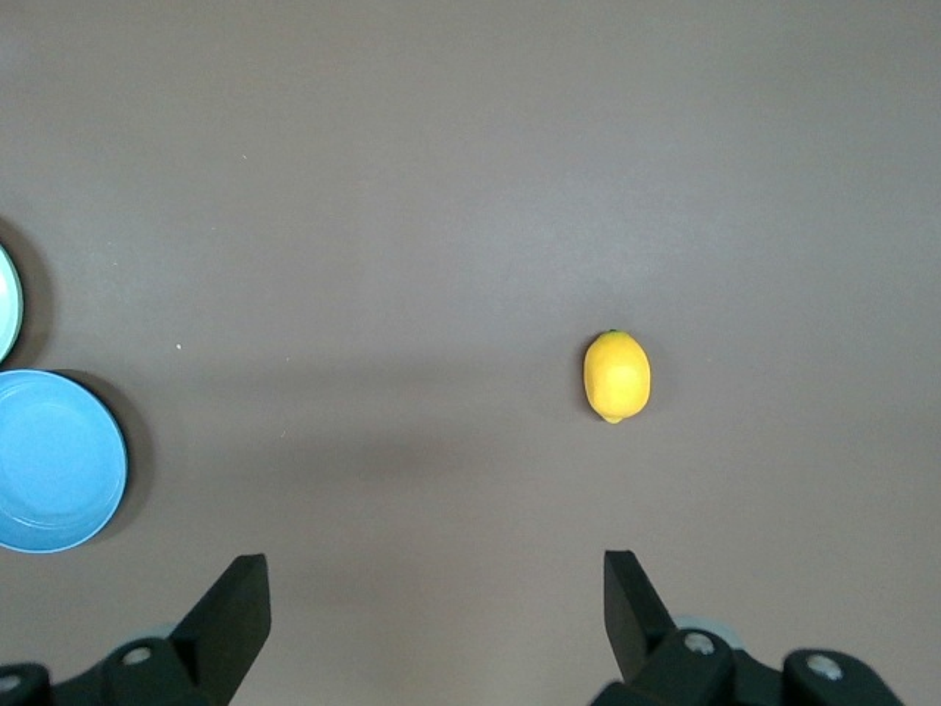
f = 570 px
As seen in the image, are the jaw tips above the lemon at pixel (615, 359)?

No.

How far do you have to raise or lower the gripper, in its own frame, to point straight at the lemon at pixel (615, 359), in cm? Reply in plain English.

The gripper's vertical error to the lemon at pixel (615, 359), expressed in its own frame, is 1 centimeter up.

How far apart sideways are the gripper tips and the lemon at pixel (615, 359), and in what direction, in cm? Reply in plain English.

Centering the tool tip on the lemon at pixel (615, 359) calls for a sideways translation of 15 centimeters right.

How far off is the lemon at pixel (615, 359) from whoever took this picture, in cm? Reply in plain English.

The z-distance from the camera to the lemon at pixel (615, 359) is 55 centimeters.

